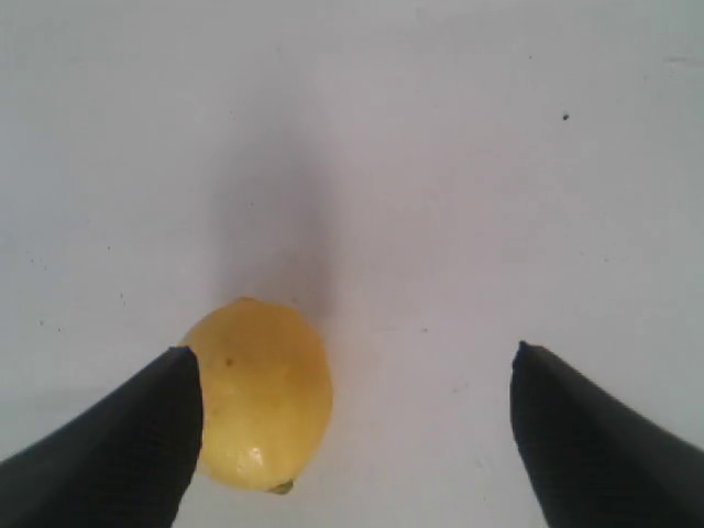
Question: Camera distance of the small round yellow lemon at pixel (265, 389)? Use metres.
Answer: Somewhere near 0.163 m.

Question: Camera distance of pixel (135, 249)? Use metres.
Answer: Somewhere near 0.243 m.

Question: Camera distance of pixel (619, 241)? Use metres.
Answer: Somewhere near 0.216 m.

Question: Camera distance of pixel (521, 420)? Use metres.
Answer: Somewhere near 0.114 m.

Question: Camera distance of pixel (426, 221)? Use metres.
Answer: Somewhere near 0.228 m.

